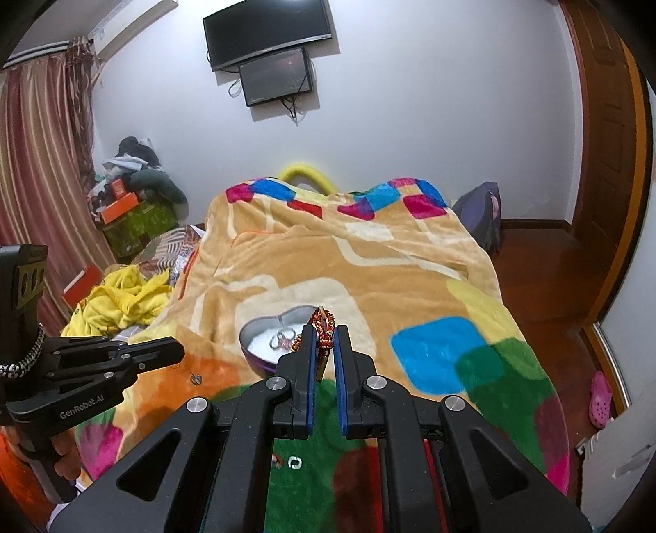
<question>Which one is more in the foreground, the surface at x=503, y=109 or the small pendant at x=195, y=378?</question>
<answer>the small pendant at x=195, y=378</answer>
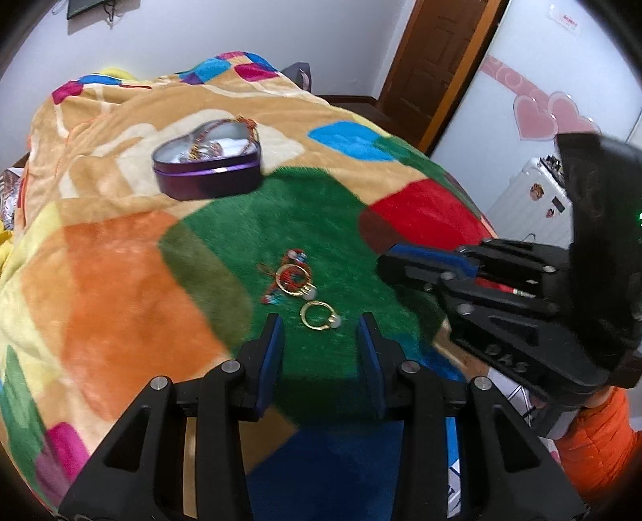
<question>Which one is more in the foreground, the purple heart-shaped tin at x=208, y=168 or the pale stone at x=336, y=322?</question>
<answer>the pale stone</answer>
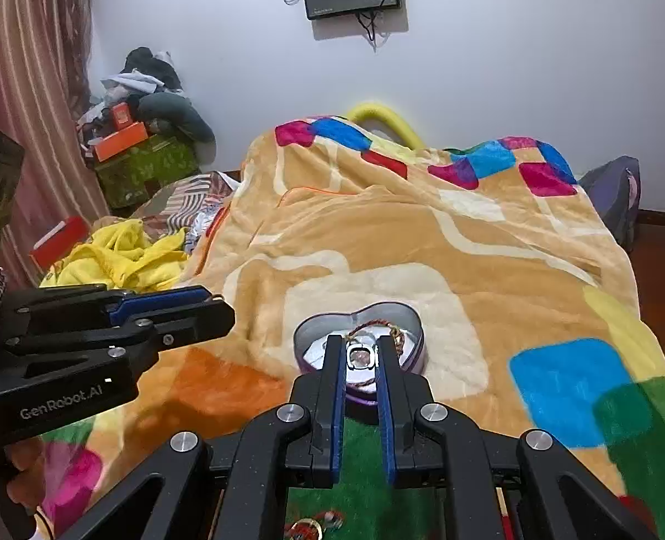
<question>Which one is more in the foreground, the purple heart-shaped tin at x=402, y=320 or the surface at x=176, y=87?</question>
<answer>the purple heart-shaped tin at x=402, y=320</answer>
